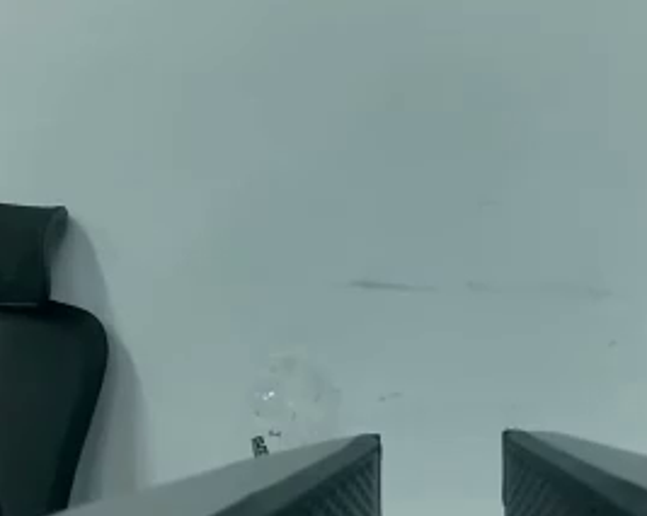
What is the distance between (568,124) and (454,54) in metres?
0.187

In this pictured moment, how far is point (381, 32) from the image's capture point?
0.481 metres

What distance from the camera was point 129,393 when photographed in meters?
0.498

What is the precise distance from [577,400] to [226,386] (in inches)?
17.06

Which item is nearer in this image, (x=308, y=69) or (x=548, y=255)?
(x=548, y=255)

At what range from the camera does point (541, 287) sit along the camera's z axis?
0.375 meters

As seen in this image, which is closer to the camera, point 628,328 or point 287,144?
point 628,328

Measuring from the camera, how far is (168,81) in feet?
1.850

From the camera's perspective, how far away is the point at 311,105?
488 mm

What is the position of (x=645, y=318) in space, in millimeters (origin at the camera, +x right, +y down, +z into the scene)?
(388, 77, 330)

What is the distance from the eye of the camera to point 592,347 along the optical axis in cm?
34.7

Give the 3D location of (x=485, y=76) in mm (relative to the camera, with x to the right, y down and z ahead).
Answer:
(207, -252, 431)

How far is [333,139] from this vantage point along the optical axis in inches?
18.55

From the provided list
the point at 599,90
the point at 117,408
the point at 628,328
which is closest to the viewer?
the point at 628,328

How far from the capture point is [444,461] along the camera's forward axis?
1.237ft

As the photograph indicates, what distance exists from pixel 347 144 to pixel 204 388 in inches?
14.28

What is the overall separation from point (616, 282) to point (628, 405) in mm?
159

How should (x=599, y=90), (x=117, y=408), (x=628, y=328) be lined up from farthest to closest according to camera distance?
(x=117, y=408) → (x=599, y=90) → (x=628, y=328)

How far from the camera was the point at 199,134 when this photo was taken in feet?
1.731

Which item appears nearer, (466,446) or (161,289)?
(466,446)

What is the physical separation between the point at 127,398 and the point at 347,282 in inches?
14.05

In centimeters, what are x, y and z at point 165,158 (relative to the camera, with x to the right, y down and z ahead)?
(-23.4, -14.3, 53.7)

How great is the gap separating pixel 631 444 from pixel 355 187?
48.2 centimetres
